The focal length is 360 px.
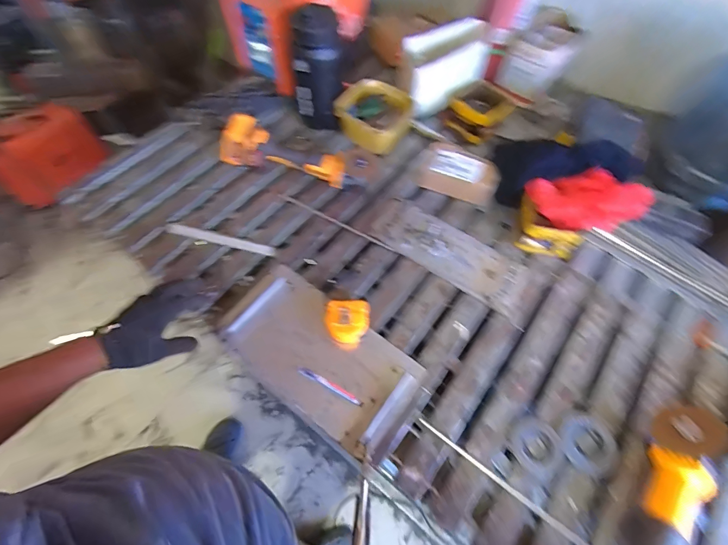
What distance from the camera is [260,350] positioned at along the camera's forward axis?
2.327 feet

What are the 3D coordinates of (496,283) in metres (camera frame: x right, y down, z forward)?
(0.286, 0.023, 0.782)

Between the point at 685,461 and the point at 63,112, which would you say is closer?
the point at 685,461

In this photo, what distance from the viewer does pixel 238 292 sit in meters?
0.77

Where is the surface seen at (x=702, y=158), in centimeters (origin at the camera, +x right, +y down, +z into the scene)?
(77.5, -26.0, 83.0)

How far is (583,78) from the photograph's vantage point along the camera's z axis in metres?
1.10

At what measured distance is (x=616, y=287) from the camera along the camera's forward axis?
0.79 metres

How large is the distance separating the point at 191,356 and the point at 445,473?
122.4cm

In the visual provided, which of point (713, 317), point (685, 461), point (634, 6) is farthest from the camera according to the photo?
point (634, 6)

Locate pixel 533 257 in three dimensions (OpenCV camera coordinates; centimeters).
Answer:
(38.2, -3.4, 81.8)

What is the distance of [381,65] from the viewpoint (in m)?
1.25

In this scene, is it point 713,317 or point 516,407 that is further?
point 713,317

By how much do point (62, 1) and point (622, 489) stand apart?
2.10 m

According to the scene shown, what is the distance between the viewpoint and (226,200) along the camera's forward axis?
2.894ft

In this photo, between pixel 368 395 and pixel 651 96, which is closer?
pixel 368 395

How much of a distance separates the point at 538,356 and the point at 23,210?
2.22 meters

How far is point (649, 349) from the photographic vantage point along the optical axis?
2.392 feet

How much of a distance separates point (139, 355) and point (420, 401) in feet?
1.58

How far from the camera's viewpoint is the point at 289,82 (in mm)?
975

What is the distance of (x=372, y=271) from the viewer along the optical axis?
80.8cm

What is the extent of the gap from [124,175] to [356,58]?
2.604ft

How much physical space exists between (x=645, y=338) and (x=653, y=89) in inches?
32.88

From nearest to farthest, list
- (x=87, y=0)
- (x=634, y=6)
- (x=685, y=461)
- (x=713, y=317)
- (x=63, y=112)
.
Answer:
(x=685, y=461), (x=713, y=317), (x=634, y=6), (x=87, y=0), (x=63, y=112)
